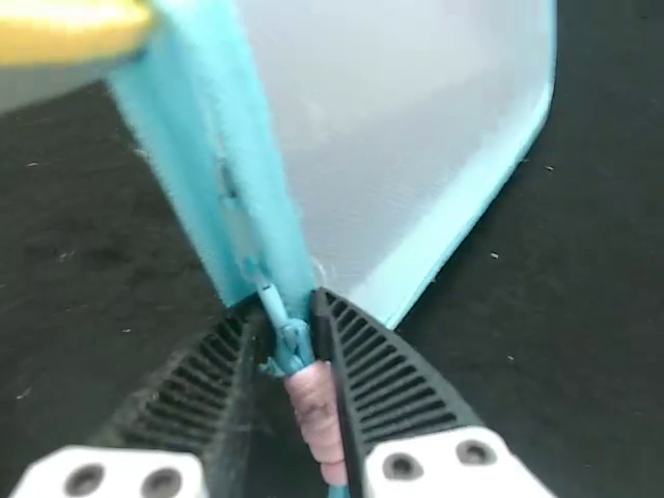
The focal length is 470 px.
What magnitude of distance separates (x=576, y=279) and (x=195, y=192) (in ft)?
0.560

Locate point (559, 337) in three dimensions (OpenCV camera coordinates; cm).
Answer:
(8.9, 3.6, 19.0)

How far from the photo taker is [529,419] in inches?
6.84

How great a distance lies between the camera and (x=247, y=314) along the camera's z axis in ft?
0.377

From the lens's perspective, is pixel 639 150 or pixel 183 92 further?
pixel 639 150

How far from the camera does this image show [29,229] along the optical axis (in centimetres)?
18.3

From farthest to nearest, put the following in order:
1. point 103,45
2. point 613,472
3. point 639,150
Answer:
point 639,150
point 613,472
point 103,45

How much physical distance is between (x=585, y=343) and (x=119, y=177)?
0.204m

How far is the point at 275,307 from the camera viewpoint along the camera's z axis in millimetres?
117

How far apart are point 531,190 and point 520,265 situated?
0.042 m

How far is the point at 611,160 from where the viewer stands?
0.239 metres

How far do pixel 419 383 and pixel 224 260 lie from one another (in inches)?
2.16

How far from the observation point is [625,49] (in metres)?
0.282

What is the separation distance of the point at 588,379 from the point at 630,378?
0.059 feet

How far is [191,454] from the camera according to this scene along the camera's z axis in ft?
0.261

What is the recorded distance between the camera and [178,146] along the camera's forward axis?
0.094 meters

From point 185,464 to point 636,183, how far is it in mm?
244

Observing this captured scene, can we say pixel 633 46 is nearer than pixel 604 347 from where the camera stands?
No

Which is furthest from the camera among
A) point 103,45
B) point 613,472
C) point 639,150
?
point 639,150

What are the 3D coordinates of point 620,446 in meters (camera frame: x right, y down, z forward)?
(0.104, 0.073, 0.174)

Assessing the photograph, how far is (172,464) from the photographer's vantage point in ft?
0.243

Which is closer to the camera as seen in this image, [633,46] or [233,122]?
[233,122]

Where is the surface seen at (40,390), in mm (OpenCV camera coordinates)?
(-102, 48, 158)
